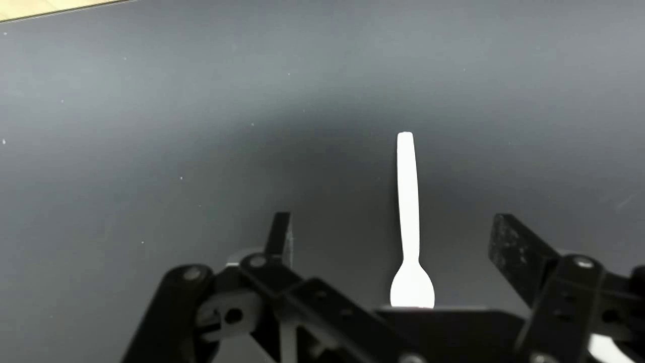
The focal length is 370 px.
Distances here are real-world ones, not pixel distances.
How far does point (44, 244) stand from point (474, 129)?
308 mm

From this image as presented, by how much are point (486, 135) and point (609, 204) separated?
0.355ft

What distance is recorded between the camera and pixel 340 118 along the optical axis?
0.808 ft

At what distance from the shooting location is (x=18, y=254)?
0.851ft

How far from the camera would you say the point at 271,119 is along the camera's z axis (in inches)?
9.63

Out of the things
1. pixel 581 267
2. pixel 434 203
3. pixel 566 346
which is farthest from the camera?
pixel 434 203

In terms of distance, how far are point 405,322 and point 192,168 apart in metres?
0.199

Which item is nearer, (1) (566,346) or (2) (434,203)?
(1) (566,346)

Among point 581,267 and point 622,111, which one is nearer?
point 581,267

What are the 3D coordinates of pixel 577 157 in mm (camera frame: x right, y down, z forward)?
(177, -18, 259)

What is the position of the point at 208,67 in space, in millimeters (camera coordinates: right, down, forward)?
(-74, -74, 236)

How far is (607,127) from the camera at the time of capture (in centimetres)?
25.5

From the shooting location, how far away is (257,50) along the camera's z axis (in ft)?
0.770

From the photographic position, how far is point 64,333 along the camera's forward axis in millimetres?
274

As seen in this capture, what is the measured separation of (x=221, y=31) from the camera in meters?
0.231

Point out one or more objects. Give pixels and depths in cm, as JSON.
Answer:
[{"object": "white spoon", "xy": [408, 212], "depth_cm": 25.9}]

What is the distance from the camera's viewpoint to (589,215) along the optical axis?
26.9 cm

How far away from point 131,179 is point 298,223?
0.117 metres
